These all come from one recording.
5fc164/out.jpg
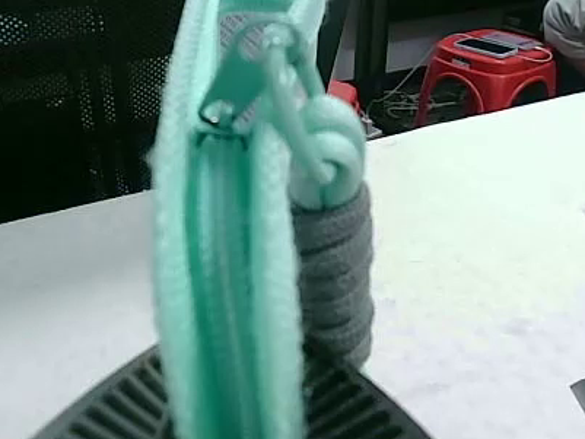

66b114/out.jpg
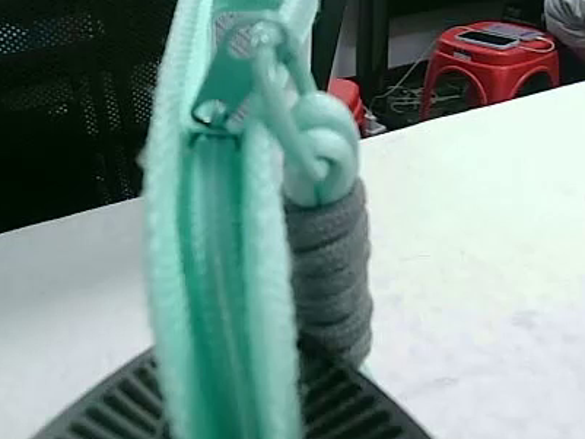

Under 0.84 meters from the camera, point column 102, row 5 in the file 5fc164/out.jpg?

yes

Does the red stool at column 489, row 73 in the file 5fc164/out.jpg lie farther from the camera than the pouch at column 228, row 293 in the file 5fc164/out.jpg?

yes

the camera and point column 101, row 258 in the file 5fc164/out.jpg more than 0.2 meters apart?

yes

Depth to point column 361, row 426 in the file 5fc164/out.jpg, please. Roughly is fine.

0.10 meters

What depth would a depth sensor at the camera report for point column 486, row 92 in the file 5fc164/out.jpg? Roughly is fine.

1.90 meters

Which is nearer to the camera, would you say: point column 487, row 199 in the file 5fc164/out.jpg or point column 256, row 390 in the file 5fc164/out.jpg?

point column 256, row 390 in the file 5fc164/out.jpg

